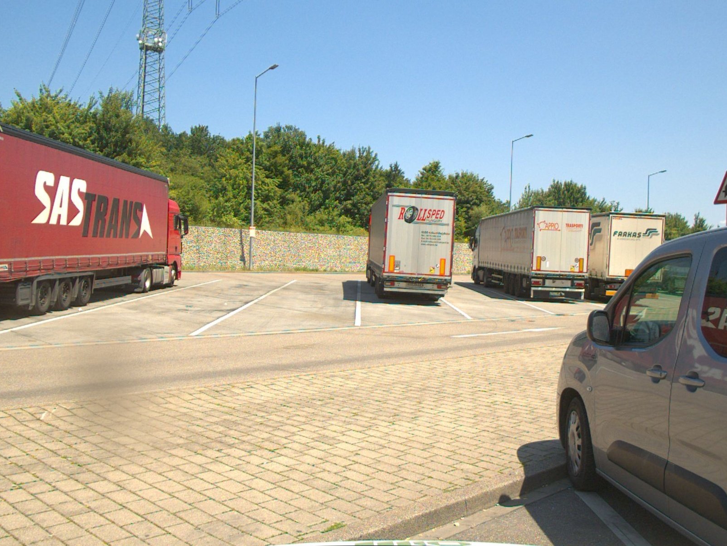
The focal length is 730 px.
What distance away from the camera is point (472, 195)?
2784 inches

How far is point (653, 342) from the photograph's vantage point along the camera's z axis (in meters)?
4.30

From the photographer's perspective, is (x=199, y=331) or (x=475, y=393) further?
(x=199, y=331)

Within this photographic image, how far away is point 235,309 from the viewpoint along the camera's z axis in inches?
853

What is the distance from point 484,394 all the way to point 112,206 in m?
16.6

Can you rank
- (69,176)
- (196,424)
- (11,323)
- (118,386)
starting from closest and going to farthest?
(196,424), (118,386), (11,323), (69,176)

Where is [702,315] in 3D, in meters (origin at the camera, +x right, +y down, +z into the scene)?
(1.70, 0.20, 3.66)

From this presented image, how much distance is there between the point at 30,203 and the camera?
16585mm

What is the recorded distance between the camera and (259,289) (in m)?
31.5

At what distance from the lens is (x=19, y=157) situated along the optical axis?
15938mm

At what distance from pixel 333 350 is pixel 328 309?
10062 millimetres

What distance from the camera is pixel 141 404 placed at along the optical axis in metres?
7.07

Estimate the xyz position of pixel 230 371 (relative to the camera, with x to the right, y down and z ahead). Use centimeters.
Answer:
(-184, 130, 1016)

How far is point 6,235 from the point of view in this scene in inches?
610

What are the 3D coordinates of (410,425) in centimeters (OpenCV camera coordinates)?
(42, 131, 665)

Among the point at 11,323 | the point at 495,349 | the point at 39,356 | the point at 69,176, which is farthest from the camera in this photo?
the point at 69,176

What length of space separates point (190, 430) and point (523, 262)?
2861 cm

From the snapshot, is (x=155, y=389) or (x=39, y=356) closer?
(x=155, y=389)

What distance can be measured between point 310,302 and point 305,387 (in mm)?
17227

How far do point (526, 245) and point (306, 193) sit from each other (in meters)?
26.8

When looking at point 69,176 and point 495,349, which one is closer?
point 495,349

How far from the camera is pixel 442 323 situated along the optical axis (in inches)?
807

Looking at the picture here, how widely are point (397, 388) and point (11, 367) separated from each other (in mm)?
5724
